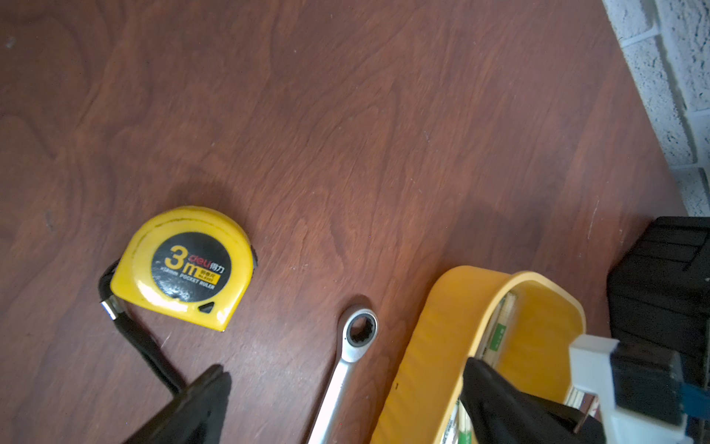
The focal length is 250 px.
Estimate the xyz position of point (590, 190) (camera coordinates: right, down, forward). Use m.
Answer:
(0.324, -0.044, 0.335)

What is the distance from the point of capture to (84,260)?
12.7 cm

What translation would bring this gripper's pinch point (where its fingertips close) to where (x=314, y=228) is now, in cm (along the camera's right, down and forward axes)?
(-2.6, -4.8, 8.2)

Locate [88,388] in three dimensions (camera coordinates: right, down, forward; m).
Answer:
(-0.144, 0.084, 0.135)

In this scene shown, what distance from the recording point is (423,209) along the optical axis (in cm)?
21.7

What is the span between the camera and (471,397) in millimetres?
90

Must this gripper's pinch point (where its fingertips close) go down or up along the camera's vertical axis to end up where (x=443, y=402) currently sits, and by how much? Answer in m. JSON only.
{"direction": "down", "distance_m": 0.065}

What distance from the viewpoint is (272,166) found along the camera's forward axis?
160 mm

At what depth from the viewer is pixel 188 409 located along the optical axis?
0.231 feet

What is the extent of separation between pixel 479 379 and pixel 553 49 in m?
0.336

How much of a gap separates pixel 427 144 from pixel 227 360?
0.699 ft

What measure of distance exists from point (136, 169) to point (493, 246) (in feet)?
0.983

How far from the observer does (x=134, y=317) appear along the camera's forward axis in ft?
0.458

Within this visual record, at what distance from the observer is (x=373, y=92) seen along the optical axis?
0.183 meters

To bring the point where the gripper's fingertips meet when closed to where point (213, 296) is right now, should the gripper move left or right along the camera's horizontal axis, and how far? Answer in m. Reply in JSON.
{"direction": "left", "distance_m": 0.073}

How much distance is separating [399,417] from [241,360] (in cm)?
13.1

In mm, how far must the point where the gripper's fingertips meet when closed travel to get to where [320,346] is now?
105

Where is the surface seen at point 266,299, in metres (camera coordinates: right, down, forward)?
(-0.057, 0.048, 0.170)

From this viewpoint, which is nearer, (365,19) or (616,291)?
(365,19)

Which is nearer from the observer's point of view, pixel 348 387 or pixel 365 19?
pixel 365 19

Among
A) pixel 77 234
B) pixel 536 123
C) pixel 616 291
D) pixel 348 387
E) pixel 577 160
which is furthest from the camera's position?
pixel 616 291

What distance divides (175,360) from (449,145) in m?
0.251

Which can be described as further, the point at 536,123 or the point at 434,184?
the point at 536,123

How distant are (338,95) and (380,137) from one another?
41mm

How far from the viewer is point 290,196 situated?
0.549 ft

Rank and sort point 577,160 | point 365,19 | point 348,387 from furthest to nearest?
point 577,160, point 348,387, point 365,19

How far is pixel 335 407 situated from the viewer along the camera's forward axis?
0.201 metres
